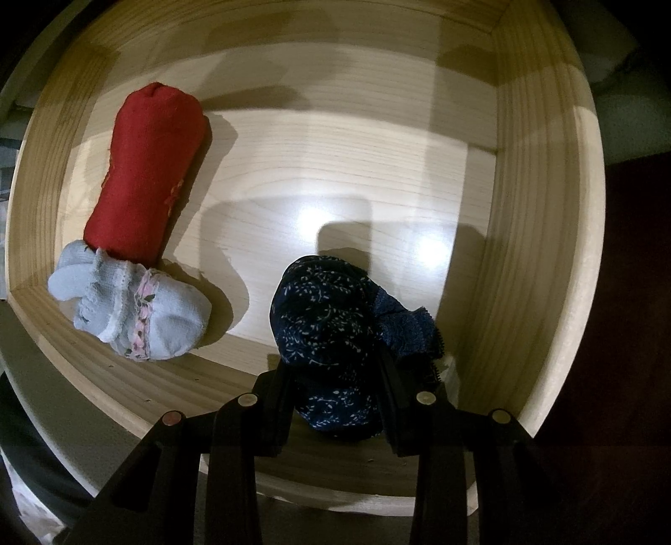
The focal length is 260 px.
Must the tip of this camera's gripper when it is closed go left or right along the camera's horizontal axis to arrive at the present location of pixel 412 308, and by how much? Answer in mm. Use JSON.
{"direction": "right", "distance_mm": 41}

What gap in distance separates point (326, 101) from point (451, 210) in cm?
9.1

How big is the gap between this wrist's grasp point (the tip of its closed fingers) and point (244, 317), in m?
0.056

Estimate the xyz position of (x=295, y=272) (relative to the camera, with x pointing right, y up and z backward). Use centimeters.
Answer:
(-1.8, 0.5, -11.8)

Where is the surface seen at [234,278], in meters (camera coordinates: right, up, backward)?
(-0.055, 0.003, -0.137)

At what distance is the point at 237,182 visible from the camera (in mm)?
129

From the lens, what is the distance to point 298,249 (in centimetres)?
13.2

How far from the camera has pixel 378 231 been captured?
12.8cm

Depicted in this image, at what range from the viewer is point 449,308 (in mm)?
134

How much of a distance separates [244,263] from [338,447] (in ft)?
0.352

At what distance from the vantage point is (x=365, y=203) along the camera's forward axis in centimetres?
12.6

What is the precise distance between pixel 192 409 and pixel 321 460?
0.242 feet

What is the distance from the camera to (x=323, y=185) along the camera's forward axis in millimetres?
125

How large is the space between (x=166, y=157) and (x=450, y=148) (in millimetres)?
155

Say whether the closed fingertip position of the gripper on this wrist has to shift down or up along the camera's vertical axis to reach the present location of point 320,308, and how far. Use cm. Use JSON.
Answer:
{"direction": "up", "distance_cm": 2.6}

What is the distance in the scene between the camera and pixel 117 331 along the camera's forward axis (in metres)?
0.102

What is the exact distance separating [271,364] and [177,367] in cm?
6.7

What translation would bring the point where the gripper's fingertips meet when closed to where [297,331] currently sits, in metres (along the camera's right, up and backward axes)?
(-0.016, 0.017, 0.028)

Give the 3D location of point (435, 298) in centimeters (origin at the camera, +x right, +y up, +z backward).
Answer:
(5.5, -0.8, -13.3)

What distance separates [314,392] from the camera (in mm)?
99

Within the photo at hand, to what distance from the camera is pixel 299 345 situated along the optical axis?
0.328ft

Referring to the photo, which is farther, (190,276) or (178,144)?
(190,276)

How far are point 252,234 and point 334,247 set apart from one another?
45 millimetres
